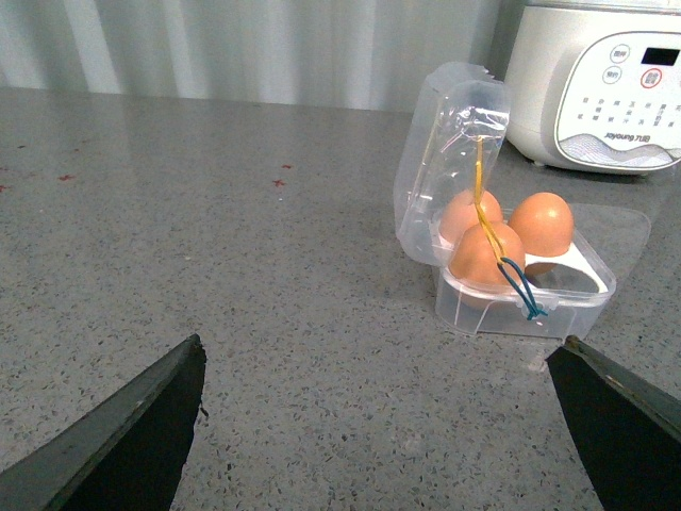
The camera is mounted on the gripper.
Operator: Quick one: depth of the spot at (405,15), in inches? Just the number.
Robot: 26.2
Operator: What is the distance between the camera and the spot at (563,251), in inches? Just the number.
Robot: 10.9
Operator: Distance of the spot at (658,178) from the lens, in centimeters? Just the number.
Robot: 51.8
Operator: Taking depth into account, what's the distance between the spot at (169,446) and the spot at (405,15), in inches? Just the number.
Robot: 28.9
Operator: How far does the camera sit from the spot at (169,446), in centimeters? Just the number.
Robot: 8.3
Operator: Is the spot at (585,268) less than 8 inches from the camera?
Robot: no
